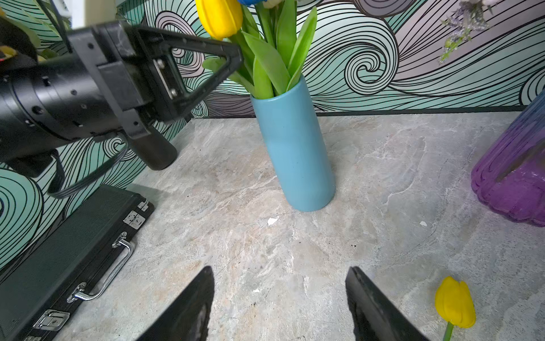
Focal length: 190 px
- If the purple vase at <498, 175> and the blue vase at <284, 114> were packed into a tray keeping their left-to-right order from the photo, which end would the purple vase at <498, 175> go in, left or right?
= right
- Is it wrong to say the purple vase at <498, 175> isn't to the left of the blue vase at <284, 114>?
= no
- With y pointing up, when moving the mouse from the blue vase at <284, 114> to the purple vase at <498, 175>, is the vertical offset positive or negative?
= negative
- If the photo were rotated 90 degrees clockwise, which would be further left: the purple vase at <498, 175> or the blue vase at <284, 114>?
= the purple vase
